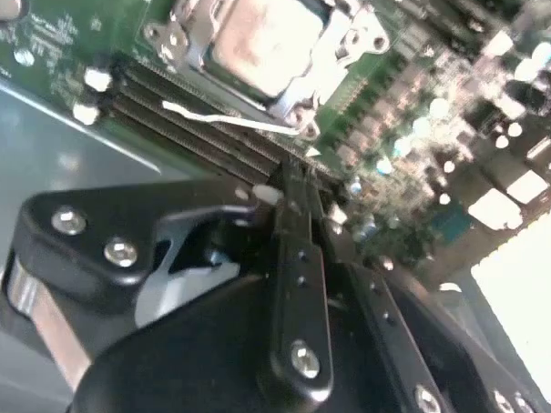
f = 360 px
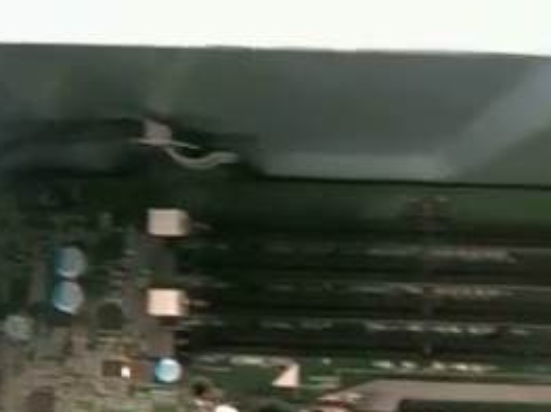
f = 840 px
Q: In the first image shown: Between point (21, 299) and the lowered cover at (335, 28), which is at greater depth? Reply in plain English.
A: Of the pair point (21, 299) and the lowered cover at (335, 28), the one farther out is the lowered cover at (335, 28).
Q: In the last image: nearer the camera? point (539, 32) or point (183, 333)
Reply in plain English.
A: Measured from the camera, the closer of point (539, 32) and point (183, 333) is point (539, 32).
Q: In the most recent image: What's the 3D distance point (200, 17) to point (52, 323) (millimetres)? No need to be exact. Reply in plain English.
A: Point (52, 323) lies at a distance from point (200, 17) of about 160 millimeters.
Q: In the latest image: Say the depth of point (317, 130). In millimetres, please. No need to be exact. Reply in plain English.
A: From where the picture was taken, point (317, 130) is about 189 millimeters away.
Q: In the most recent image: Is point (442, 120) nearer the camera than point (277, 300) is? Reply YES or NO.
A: YES
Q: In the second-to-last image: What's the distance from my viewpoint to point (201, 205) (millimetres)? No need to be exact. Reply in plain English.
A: The range from the camera to point (201, 205) is 96 millimeters.
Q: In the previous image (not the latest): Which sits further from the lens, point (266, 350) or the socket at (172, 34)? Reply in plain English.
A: Ranking the socket at (172, 34) and point (266, 350) by depth, the farther comes out as the socket at (172, 34).
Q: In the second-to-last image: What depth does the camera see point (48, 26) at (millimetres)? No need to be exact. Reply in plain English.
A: The depth of point (48, 26) is 171 millimeters.
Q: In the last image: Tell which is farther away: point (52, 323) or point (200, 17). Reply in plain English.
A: Out of point (52, 323) and point (200, 17), the one further from the camera is point (52, 323).
